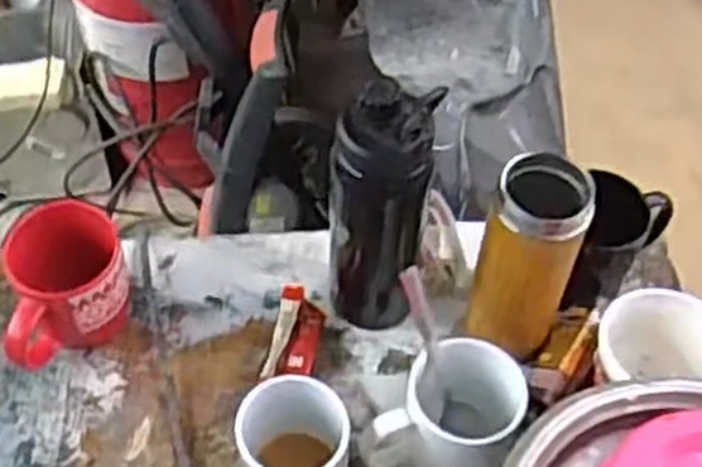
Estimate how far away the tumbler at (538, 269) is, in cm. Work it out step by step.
Edge pixels: (563, 156), (493, 344)
Physical size: about 15.1 cm
Size in pixels = sqrt((563 - 493)^2 + (344 - 156)^2) = 201 px
Focal length: about 980 px
Depth = focal length * physical size / size in pixels = 980 * 15.1 / 201 = 73.6 cm
